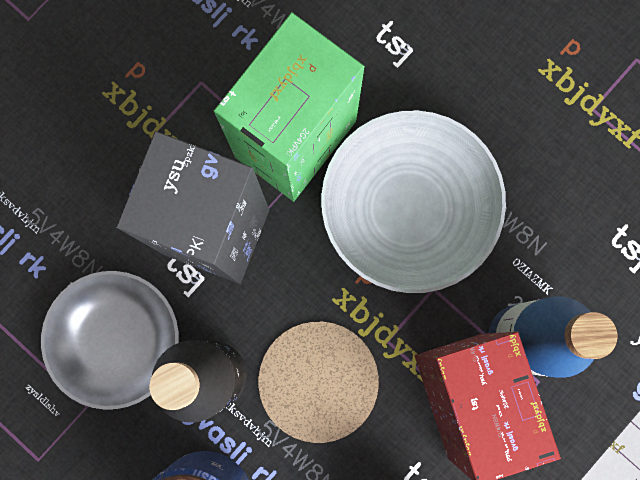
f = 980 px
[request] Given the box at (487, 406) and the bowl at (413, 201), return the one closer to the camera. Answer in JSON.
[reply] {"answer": "box"}
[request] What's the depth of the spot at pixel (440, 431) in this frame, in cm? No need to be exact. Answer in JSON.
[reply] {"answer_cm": 84}
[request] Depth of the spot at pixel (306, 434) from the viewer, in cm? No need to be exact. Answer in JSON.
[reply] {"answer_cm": 85}
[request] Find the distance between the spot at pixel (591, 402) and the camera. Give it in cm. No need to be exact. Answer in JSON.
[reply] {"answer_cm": 86}
